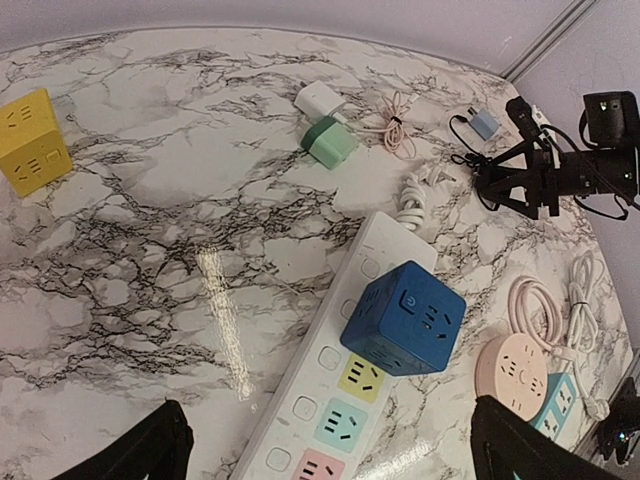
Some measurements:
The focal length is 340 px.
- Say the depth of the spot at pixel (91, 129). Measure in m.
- Its depth is about 0.262 metres.
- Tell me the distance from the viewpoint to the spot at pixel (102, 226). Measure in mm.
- The camera is 238 millimetres from the spot at pixel (102, 226).
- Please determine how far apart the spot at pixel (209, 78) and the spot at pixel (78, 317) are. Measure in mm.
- My estimate is 283 millimetres.
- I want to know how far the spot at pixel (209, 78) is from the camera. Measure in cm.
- Roughly 33.7 centimetres from the viewpoint.
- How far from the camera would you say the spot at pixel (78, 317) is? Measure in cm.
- The camera is 20.6 centimetres from the spot at pixel (78, 317).
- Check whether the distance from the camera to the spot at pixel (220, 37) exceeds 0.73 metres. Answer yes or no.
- No
